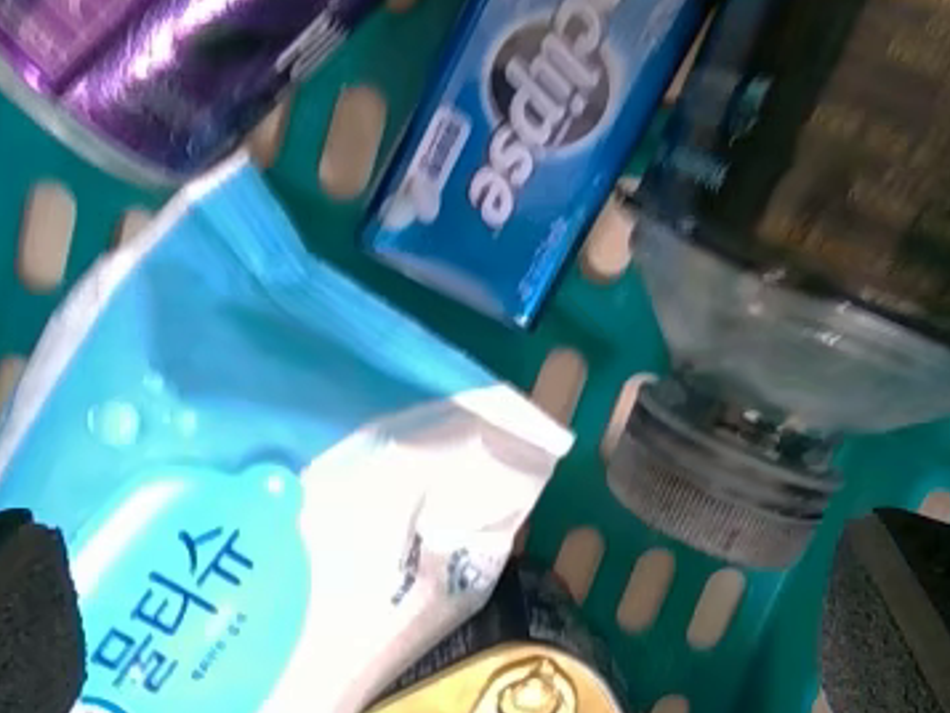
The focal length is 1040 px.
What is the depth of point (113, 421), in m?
0.171
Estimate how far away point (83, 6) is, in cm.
14.7
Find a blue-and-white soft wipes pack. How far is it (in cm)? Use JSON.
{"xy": [286, 480], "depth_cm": 17.8}
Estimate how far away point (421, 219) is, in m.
0.189
